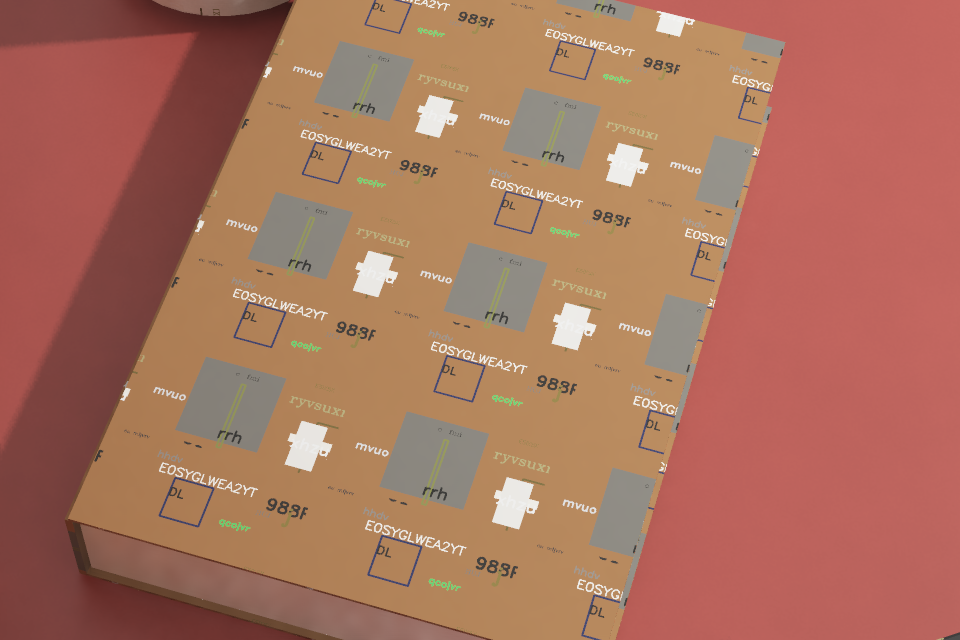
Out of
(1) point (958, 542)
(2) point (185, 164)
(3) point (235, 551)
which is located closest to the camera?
(3) point (235, 551)

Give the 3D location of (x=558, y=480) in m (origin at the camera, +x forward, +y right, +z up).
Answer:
(0.567, 0.019, -0.038)

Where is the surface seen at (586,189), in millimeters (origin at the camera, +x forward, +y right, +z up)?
(612, 28, 34)

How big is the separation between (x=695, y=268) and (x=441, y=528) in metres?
0.10

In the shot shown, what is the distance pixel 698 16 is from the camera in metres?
0.68

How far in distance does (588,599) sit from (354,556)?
56 millimetres

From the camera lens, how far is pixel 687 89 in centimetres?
63.0

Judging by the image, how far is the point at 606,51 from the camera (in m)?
0.64

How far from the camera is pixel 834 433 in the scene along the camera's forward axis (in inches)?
24.03

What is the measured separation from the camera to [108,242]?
25.07 inches

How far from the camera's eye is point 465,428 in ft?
1.88

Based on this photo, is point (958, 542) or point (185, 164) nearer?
point (958, 542)

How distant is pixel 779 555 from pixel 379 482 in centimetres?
10.4

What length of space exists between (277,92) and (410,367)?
0.09m

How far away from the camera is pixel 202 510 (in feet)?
1.84

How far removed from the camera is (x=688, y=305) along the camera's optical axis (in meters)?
0.59

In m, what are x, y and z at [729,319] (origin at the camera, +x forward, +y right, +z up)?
(0.628, 0.066, 0.000)

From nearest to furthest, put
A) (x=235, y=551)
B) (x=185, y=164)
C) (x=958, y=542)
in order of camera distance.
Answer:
(x=235, y=551) → (x=958, y=542) → (x=185, y=164)

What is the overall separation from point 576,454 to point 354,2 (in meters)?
0.15

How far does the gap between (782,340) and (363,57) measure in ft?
0.44

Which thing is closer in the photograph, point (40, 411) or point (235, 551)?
point (235, 551)

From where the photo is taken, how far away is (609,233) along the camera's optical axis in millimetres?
605

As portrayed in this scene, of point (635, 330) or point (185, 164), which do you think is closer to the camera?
point (635, 330)
